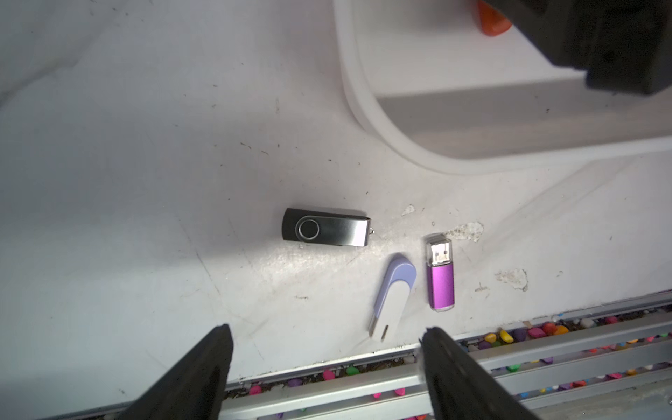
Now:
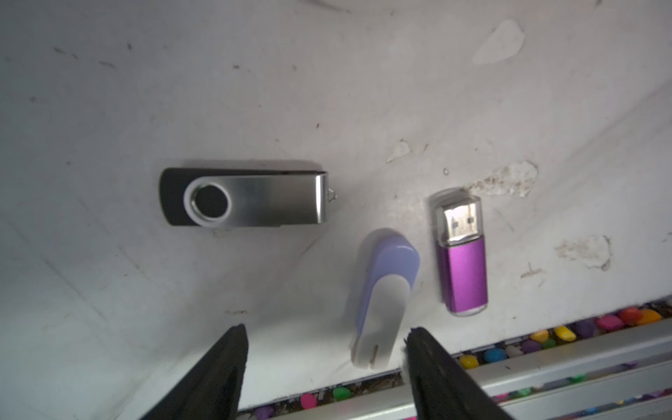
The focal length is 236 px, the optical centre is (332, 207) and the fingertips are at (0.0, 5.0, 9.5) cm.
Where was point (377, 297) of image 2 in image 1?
[390, 294]
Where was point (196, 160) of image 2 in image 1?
[299, 204]
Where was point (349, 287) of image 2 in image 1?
[372, 287]
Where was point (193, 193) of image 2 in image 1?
[300, 223]
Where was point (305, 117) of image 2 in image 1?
[361, 187]
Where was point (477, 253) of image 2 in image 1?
[449, 272]
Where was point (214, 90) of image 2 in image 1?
[317, 170]
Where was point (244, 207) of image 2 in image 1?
[325, 233]
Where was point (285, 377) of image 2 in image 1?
[323, 347]
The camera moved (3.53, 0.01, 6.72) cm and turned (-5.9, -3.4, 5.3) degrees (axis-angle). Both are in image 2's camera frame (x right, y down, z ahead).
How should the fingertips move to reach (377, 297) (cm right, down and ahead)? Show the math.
In image 1: (390, 294)
Lens distortion: small
With the camera's turn undone = (390, 294) rotated by (5.9, 3.4, -5.3) degrees = (410, 262)
Parallax in y = 262 - 297 = -35 px
Pixels from centre = 262 - 207 = 55 px
Depth = (focal length · move down - pixels from centre · move ahead) / parallax = (236 · 0.01 - 55 · 6.72) / (-35) = (2.36 - 369.6) / (-35) = -367.24 / (-35) = 10.5 cm
Right of the camera ≈ 2.0 cm
Down from the camera ≈ 3.8 cm
From the fingertips = (right, down, depth) - fingertips = (2.0, 3.8, 10.5) - (0.0, 5.0, 9.5) = (2.0, -1.2, 1.0) cm
Between the fingers? maybe
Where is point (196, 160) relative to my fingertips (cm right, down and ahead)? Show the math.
In image 1: (299, 204)
Lens distortion: small
With the camera's turn undone = (299, 204) rotated by (5.9, 3.4, -5.3) degrees = (312, 182)
Parallax in x = 312 - 196 = 116 px
Pixels from centre = 312 - 332 = -20 px
Depth = (focal length · move right - pixels from centre · move ahead) / parallax = (236 · 3.53 - (-20) · 6.72) / 116 = (833.08 - (-134.4)) / 116 = 967.48 / 116 = 8.3 cm
Right of the camera = (x - centre x) · depth / focal length = (196 - 332) · 8.3 / 236 = -4.8 cm
Down from the camera = (y - centre y) · depth / focal length = (160 - 207) · 8.3 / 236 = -1.7 cm
From the fingertips = (right, down, depth) - fingertips = (-4.8, -1.7, 8.3) - (0.0, 5.0, 9.5) = (-4.8, -6.7, -1.2) cm
Between the fingers? no
